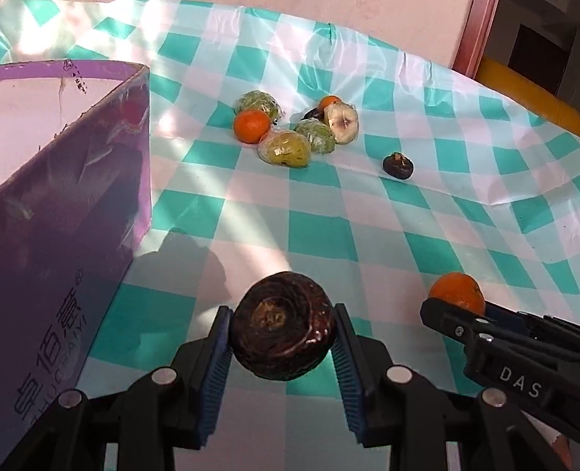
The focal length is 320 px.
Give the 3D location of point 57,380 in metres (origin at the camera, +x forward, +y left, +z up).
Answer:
(0.105, 0.102, -0.065)

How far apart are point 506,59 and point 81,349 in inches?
193.01

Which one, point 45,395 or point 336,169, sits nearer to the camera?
point 45,395

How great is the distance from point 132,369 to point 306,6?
0.991m

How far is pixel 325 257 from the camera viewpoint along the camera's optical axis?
0.250 m

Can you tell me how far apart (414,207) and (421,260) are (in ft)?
0.315

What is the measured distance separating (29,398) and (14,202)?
7.6 centimetres

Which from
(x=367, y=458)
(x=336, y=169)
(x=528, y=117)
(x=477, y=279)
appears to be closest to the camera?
(x=367, y=458)

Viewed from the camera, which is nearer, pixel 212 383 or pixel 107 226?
pixel 212 383

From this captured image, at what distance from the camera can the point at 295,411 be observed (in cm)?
15.0

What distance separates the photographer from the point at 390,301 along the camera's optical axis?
22.6 centimetres

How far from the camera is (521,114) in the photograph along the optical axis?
0.461 m

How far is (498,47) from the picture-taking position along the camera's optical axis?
3111 mm

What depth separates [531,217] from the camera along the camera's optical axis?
37.5 cm

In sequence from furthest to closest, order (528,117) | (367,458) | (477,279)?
(528,117)
(477,279)
(367,458)

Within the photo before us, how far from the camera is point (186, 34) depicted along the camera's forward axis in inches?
16.76

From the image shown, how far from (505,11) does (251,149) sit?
476.5 cm

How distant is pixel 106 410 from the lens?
0.221ft

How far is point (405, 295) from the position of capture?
23.5 centimetres

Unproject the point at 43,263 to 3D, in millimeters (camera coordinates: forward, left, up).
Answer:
(88, 86, -10)

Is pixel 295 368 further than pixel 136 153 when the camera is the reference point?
No

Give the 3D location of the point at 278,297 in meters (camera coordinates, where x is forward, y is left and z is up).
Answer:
(0.115, 0.004, -0.022)

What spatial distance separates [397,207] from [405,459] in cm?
31.7
